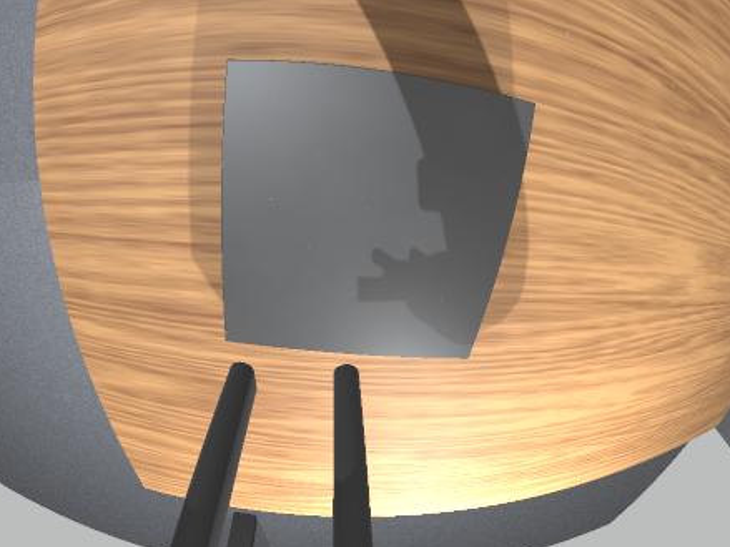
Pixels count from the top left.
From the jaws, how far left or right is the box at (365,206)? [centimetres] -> 3.6 to the right
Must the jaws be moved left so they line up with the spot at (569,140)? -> No.
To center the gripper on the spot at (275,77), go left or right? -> left
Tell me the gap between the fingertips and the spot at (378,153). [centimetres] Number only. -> 19.8
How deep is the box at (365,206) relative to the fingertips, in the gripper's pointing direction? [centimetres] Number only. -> 19.0
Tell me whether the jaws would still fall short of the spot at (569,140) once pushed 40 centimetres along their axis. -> No.
